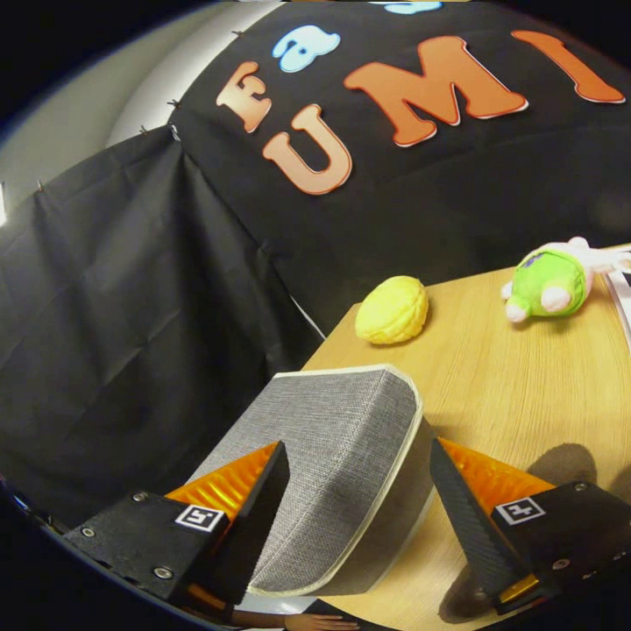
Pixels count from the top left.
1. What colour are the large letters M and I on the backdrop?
Orange
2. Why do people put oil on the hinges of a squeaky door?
Oil reduces the friction between the moving parts, so the hinges turn smoothly and quietly.
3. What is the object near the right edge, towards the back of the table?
It looks like a soft plush toy with pale pink limbs and a green body.
4. Compared to 0.06 metres, is the yellow walnut-shaped toy located at (x=393, y=308) wider? True or false?
true
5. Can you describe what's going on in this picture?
A two-fingered gripper reaches towards a fabric-covered object on a table, with a couple of soft toys behind it and large letters on a dark backdrop.
6. Which is farther out, the yellow walnut-shaped toy located at (x=393, y=308) or the item located at (x=340, y=455)?
the yellow walnut-shaped toy
